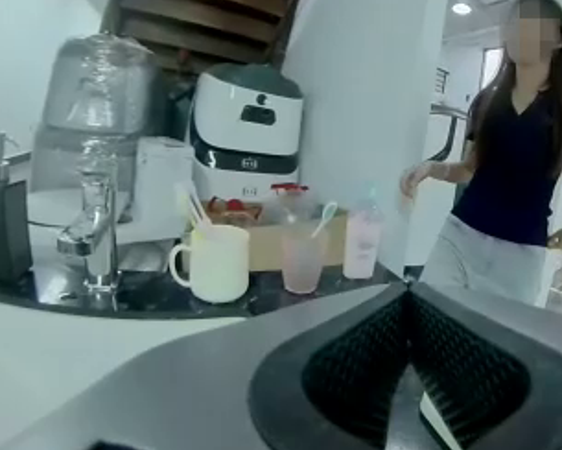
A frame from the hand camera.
* **the spot at pixel x=327, y=32 depth estimate (centimetres):** 144
* **camera-to-spot at pixel x=356, y=281 distance (centimetres):** 53
* **3D distance between the spot at pixel x=327, y=32 and the spot at pixel x=356, y=281 (centimetres):** 156
* **depth to the spot at pixel x=258, y=161 (centimetres):** 139
* **distance camera to the spot at pixel x=306, y=139 (centimetres):** 165
* **depth to the spot at pixel x=406, y=58 (centimetres):** 77
* **camera range to the spot at pixel x=236, y=198 (centimetres):** 138
* **the spot at pixel x=332, y=148 camera depth (centimetres):** 131
